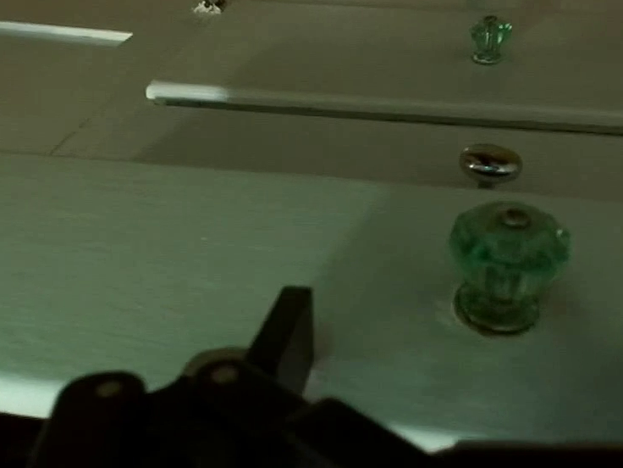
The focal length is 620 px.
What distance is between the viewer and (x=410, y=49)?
467mm

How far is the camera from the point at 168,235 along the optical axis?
20.4cm

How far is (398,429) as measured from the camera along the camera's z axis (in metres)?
0.14

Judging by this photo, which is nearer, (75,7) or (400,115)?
(400,115)

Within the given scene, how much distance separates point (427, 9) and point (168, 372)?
0.48 m

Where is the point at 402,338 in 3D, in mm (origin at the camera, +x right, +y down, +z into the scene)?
(24, 28, 164)

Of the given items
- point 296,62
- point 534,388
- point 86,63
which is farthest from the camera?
point 86,63

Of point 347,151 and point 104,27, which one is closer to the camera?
point 347,151

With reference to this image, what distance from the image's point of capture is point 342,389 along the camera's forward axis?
0.496ft

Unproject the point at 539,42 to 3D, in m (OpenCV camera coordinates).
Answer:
(0.178, -0.149, 0.473)

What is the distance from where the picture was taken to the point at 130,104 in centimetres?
43.0

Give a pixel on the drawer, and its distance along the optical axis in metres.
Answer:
(62, 267), 0.192 metres

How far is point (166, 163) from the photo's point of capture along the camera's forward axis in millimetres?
357

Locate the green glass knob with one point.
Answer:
(510,253)

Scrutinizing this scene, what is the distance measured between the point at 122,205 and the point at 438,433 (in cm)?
13.3

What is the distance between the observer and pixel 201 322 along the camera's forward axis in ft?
0.56

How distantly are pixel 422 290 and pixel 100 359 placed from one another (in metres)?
0.09

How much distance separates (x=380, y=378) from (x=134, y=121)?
0.996 ft

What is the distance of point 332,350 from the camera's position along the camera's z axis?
161 mm
